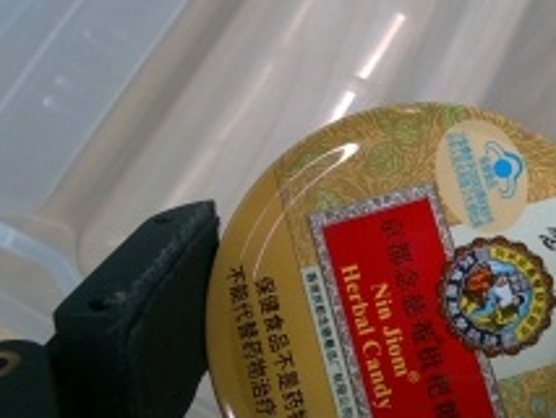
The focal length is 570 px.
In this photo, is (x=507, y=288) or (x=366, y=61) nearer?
(x=507, y=288)

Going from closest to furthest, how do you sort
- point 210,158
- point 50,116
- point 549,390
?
point 549,390, point 210,158, point 50,116

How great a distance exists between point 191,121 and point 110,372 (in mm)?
216

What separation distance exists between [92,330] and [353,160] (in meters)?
0.04

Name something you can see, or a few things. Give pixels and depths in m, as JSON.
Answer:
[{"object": "round gold candy tin", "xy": [432, 312], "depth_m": 0.080}]

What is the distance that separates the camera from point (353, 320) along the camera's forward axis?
3.22 inches

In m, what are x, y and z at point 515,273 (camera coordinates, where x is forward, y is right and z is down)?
(0.079, 0.035, 0.009)

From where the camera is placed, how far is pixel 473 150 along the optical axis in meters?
0.08

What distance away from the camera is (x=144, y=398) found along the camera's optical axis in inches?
2.81

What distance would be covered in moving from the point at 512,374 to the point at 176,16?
0.26m

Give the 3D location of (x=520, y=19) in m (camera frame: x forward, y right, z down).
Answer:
(0.262, 0.119, -0.094)

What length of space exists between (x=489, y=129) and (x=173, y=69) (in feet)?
0.74

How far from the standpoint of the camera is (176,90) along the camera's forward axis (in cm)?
28.2

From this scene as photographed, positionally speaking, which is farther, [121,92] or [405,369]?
[121,92]

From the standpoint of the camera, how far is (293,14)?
284 mm

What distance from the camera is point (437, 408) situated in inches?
3.08

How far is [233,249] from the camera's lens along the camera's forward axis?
87 millimetres

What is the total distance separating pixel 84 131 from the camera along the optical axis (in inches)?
11.18
